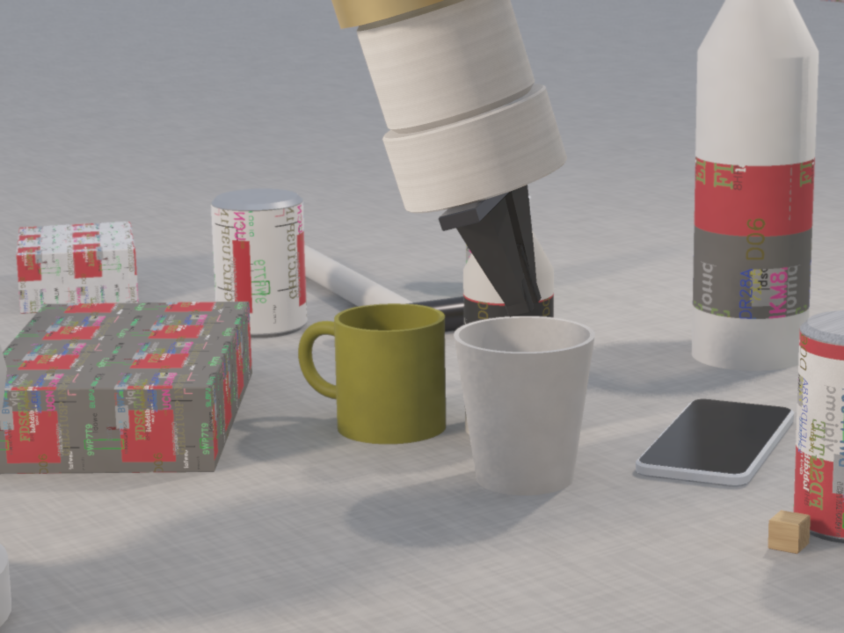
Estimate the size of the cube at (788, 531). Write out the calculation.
Real span ≈ 2.2 cm
Edges: (788, 551), (789, 511)
Span in pixels = sqrt((789 - 788)^2 + (551 - 511)^2) = 40 px
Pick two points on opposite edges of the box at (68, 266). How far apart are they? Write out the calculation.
Real span ≈ 9.9 cm
Edges: (18, 270), (135, 263)
Span in pixels = sqrt((135 - 18)^2 + (270 - 263)^2) = 117 px
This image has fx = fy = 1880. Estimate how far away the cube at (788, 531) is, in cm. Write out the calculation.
Depth = focal length * real span / span in pixels = 1880 * 2.2 / 40 = 103.4 cm
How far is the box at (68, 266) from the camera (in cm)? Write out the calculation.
Depth = focal length * real span / span in pixels = 1880 * 9.9 / 117 = 159.1 cm
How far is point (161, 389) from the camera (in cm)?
118.8
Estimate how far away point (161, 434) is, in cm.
119.5
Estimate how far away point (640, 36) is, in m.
3.571
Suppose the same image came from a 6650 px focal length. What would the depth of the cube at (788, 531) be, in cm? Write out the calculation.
Depth = focal length * real span / span in pixels = 6650 * 2.2 / 40 = 365.8 cm
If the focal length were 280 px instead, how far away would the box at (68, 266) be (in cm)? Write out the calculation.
Depth = focal length * real span / span in pixels = 280 * 9.9 / 117 = 23.7 cm
